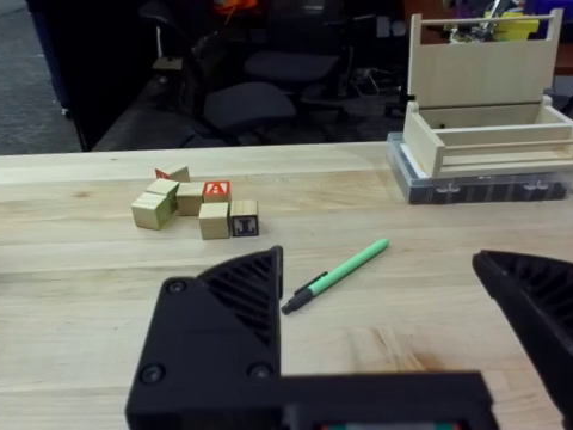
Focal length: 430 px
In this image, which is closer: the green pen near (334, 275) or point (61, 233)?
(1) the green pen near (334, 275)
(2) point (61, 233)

1

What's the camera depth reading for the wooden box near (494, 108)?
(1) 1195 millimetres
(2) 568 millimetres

2

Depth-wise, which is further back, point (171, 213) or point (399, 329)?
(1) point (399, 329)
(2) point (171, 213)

2

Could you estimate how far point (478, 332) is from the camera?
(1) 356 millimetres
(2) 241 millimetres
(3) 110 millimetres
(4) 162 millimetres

1

